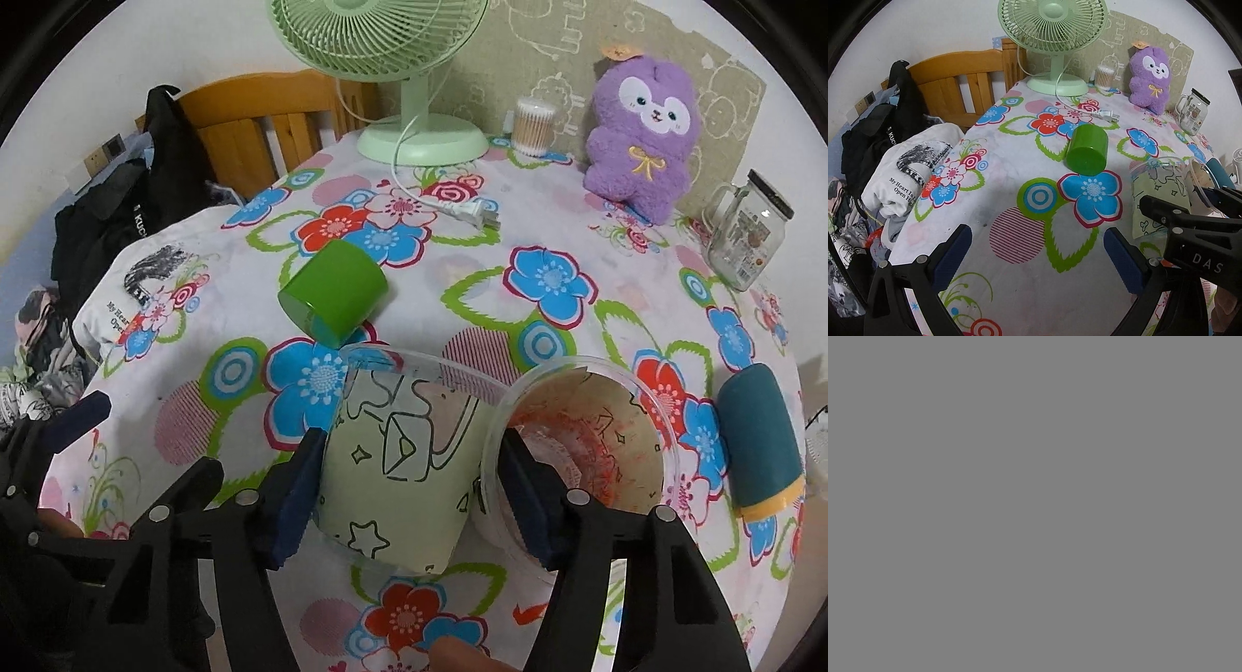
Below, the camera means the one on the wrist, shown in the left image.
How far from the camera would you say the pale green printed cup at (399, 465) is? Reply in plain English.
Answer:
The depth of the pale green printed cup at (399, 465) is 0.094 meters.
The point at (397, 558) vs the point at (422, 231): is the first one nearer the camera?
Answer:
yes
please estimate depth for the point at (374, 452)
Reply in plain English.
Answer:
The point at (374, 452) sits 0.096 meters from the camera.
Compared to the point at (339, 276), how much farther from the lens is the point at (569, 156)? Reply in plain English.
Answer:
From the camera, the point at (569, 156) is more distant than the point at (339, 276) by 0.192 meters.
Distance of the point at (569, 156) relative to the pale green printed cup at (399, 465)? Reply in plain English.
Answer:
The distance of the pale green printed cup at (399, 465) from the point at (569, 156) is about 0.479 meters.
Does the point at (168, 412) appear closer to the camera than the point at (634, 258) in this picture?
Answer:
yes
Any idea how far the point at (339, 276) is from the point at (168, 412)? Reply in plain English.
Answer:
The 3D distance between the point at (339, 276) and the point at (168, 412) comes to 0.158 meters.
